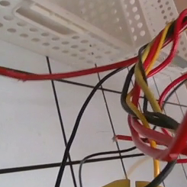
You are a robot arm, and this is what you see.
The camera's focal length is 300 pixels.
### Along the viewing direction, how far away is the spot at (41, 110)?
approximately 12.8 inches

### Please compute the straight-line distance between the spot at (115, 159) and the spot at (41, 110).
approximately 5.0 inches

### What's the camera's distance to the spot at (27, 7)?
approximately 10.4 inches

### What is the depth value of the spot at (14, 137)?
approximately 11.2 inches

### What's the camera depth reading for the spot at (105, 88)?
approximately 17.6 inches

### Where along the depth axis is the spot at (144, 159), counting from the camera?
approximately 17.2 inches

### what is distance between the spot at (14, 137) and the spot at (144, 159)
approximately 8.6 inches

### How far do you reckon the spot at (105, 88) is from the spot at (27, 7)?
approximately 8.2 inches

